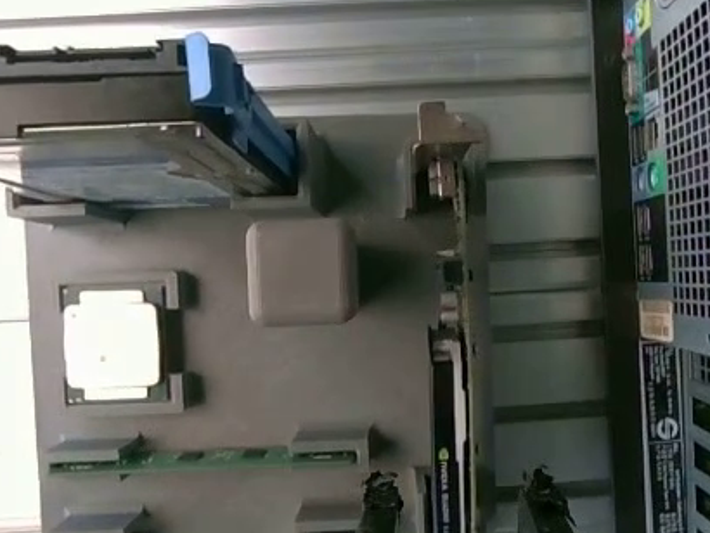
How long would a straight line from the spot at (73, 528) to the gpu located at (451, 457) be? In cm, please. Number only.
18.1
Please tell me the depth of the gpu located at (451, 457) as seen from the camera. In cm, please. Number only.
24.8
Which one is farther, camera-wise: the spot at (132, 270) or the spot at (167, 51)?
spot at (132, 270)
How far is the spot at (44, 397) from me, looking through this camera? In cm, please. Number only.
33.6
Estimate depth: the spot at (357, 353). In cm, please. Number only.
32.8
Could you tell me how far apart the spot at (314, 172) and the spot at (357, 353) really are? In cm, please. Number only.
8.9
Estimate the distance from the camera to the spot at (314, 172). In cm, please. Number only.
30.2
